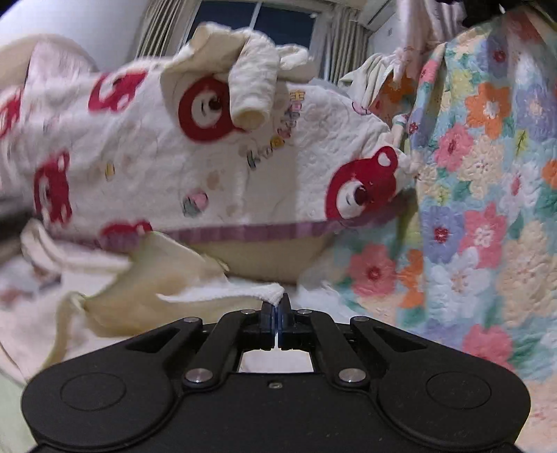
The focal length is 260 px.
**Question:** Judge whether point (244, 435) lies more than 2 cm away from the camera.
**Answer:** Yes.

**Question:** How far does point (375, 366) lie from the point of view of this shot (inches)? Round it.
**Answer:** 3 in.

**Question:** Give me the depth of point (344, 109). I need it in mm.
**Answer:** 642 mm.

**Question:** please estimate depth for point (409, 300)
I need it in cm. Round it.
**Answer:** 61 cm.

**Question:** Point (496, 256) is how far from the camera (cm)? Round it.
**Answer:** 38 cm.

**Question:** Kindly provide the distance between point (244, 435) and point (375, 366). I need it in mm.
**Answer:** 47 mm.

